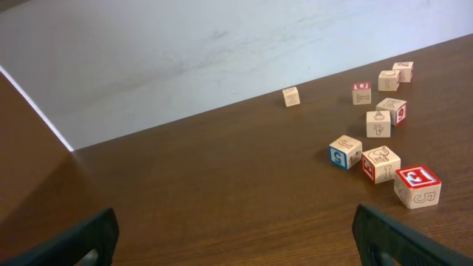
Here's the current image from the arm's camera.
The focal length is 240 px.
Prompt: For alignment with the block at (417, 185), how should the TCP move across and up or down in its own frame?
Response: 180 mm right, 77 mm down

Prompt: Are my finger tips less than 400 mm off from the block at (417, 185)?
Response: Yep

